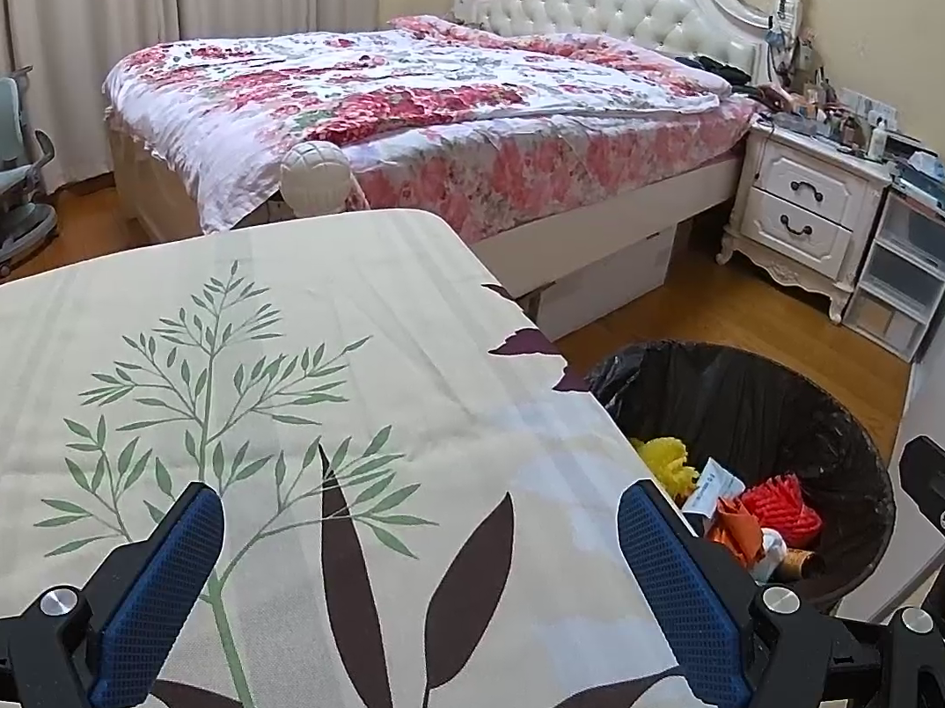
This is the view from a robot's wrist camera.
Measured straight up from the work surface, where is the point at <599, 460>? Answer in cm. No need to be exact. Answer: 0cm.
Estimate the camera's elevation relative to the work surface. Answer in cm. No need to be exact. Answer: 19cm.
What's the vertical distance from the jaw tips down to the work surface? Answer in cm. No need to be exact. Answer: 8cm.
